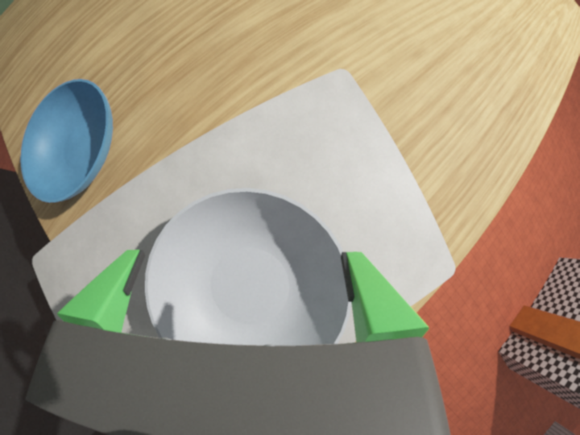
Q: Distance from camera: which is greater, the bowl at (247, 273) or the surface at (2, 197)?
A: The surface at (2, 197)
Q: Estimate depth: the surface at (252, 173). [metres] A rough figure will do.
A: 0.29 m
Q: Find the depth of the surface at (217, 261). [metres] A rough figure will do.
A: 0.28 m
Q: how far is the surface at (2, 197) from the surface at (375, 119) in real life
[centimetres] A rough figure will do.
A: 101 cm
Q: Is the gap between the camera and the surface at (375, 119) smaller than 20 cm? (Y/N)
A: N
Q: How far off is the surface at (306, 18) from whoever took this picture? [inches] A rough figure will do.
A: 12 in
